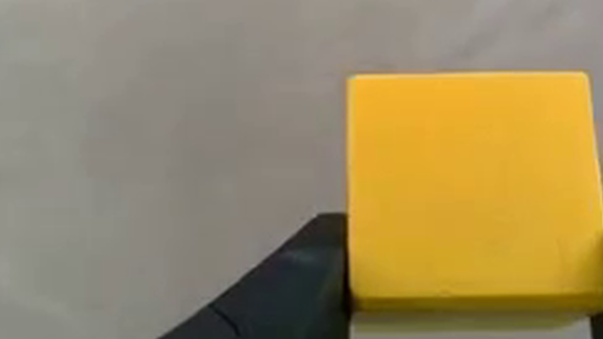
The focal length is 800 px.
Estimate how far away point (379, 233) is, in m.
0.091
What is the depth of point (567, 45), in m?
0.181
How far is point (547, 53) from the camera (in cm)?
18.0
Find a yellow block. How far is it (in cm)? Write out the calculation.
Location: (480, 223)
Opposite edges: (348, 200), (600, 195)
Size in the image = √((600 − 348)² + (200 − 195)²) = 252 px
True size ≈ 3.0 cm
Depth = focal length × true size ÷ size in the image = 800 × 3.0 ÷ 252 = 9.5 cm
